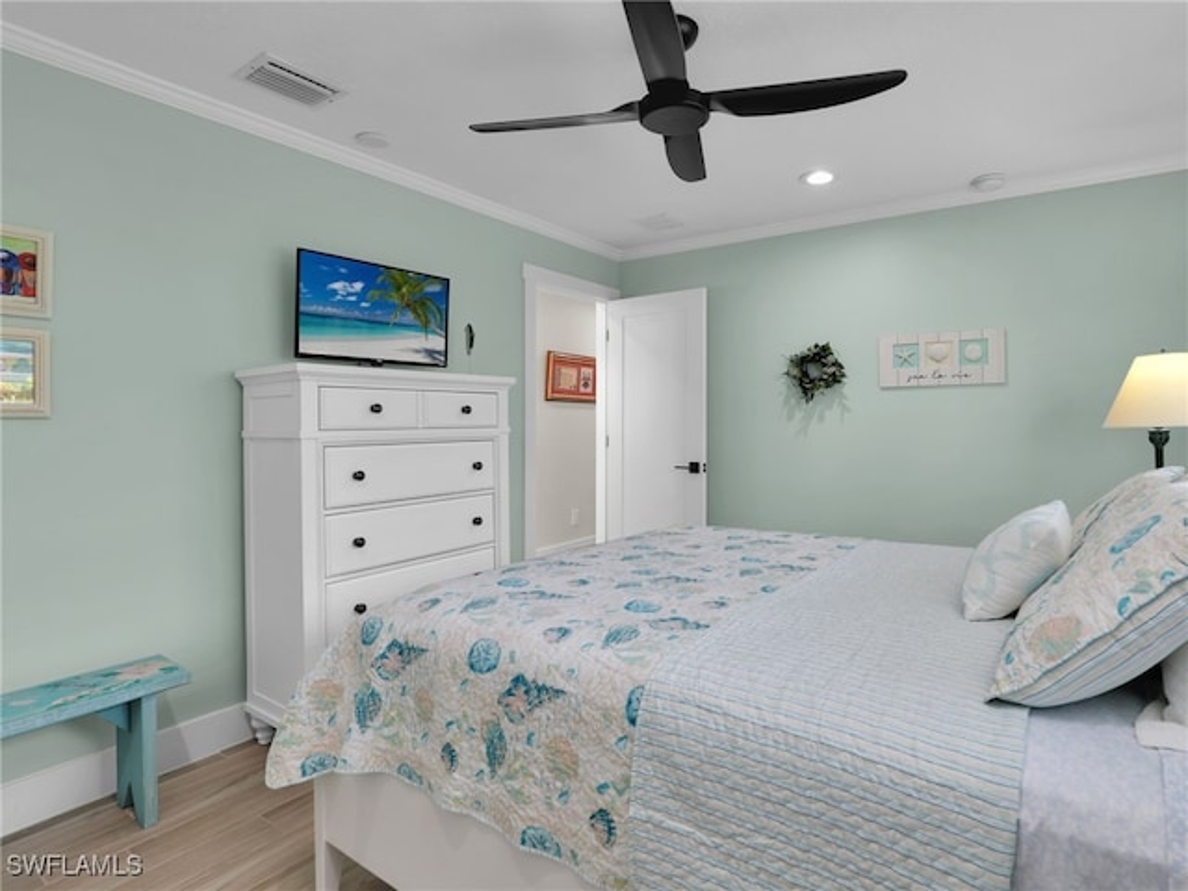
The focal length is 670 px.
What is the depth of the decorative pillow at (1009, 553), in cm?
149.6
